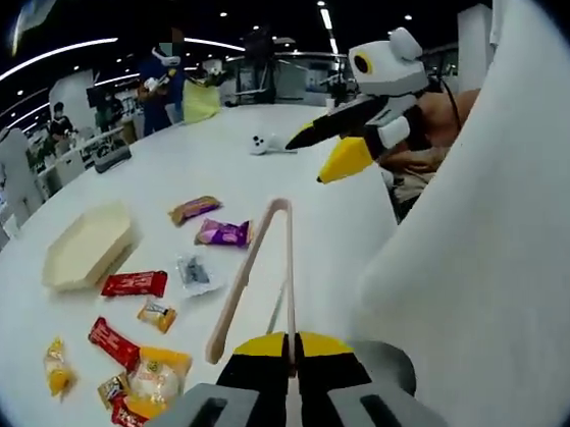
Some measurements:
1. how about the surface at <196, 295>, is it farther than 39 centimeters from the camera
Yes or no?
No
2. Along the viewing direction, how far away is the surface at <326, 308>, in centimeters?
20 centimeters
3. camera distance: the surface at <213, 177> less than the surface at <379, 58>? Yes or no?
No
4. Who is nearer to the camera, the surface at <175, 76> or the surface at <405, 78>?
The surface at <405, 78>
